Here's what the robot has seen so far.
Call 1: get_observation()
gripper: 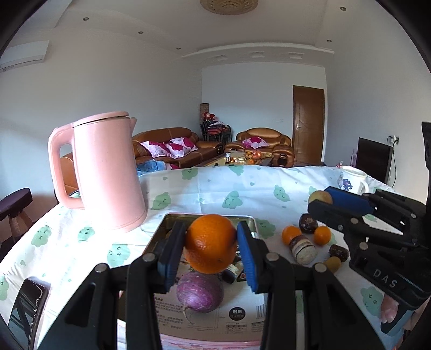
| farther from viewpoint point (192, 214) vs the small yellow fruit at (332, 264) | point (192, 214) |
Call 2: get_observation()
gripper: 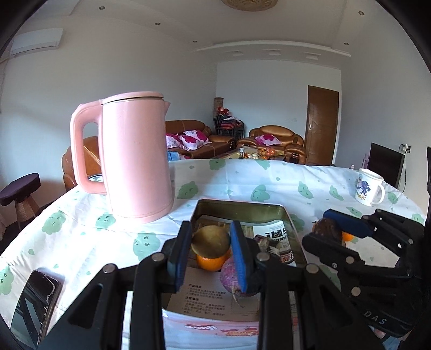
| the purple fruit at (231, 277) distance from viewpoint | 14 centimetres |
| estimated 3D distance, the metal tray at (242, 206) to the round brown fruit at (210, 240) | 18 centimetres |
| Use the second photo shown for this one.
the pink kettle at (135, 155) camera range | 24 centimetres |
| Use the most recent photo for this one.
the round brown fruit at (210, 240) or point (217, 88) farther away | point (217, 88) |
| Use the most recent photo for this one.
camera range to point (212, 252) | 11 centimetres |
